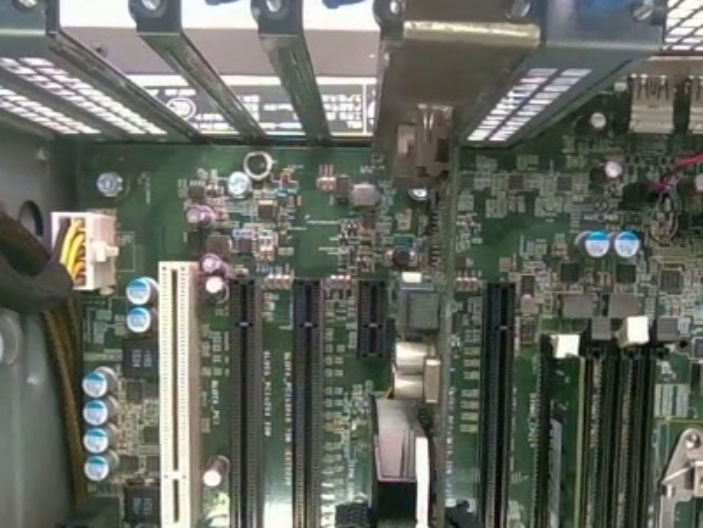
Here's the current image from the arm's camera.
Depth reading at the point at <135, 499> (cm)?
~22.4 cm.
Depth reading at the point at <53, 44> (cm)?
~12.5 cm.
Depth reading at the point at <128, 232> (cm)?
~22.7 cm.
